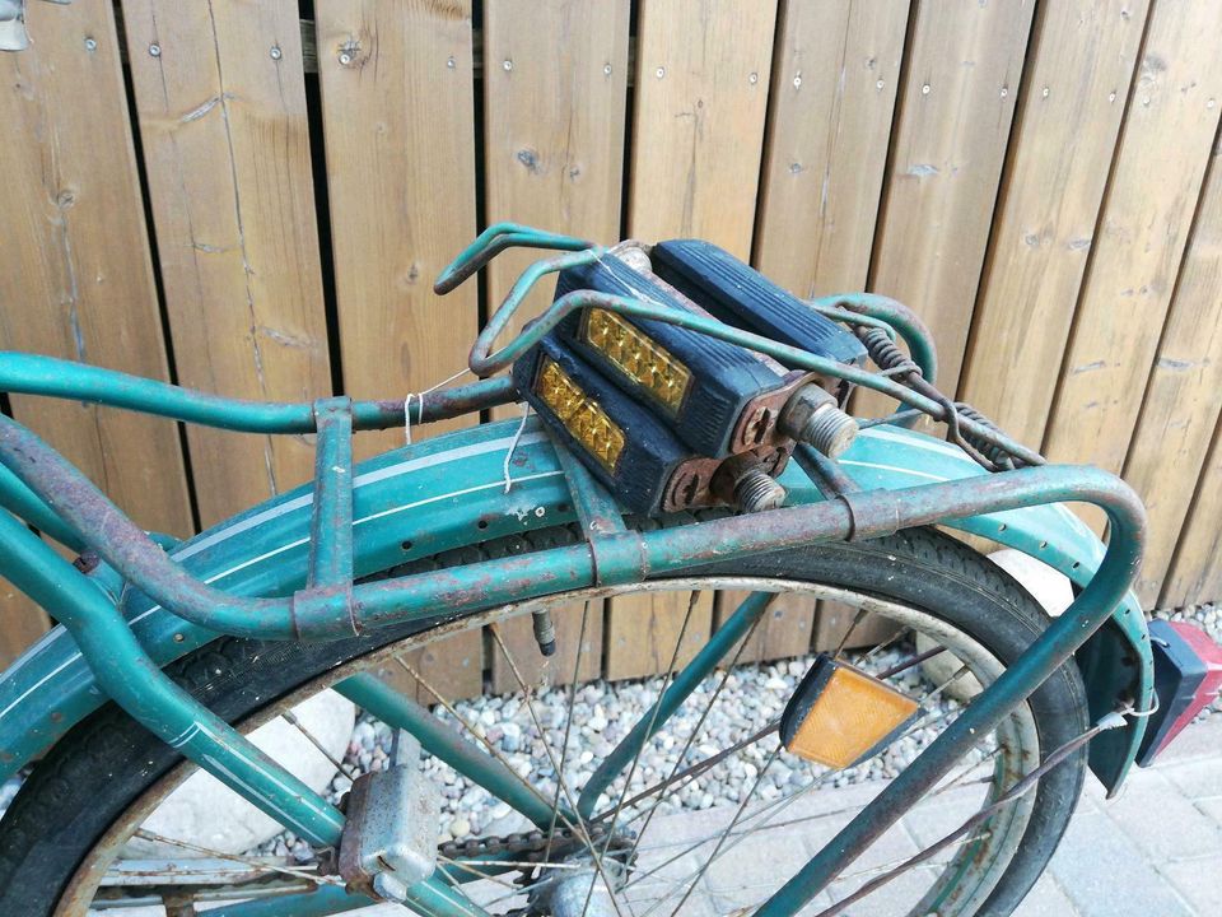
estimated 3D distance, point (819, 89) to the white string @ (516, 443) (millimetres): 469
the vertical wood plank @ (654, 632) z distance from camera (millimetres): 1279
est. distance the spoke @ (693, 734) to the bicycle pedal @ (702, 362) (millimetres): 383
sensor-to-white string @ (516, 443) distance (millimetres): 709
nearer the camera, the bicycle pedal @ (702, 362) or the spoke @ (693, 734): bicycle pedal
